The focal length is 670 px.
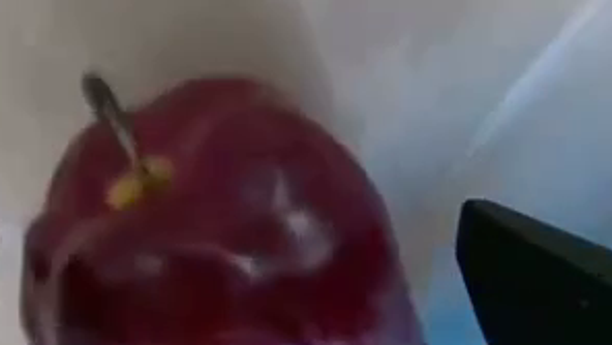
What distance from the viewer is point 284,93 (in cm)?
15.7

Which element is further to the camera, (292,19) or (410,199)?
(410,199)

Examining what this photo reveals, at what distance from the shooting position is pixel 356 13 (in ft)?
0.489

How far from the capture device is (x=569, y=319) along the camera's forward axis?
0.087 meters

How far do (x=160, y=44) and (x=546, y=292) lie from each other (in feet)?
0.311

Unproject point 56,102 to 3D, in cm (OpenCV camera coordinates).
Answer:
(-5.9, -1.7, 15.3)

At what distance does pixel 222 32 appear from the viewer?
14.8 cm

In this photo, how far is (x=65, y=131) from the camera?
15.7 cm

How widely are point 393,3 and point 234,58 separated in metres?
0.036

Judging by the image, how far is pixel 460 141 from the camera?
16.6cm

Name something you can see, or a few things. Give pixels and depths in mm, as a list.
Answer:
- red fruit [222, 265]: 90 mm

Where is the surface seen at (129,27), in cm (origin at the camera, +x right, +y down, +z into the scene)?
(-4.0, -3.3, 14.6)

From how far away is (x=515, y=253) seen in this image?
0.096 metres

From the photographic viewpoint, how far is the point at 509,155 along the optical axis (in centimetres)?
16.8

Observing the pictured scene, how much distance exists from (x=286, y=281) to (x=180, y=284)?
0.58 inches

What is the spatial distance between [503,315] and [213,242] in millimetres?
40

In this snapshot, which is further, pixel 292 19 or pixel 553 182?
pixel 553 182
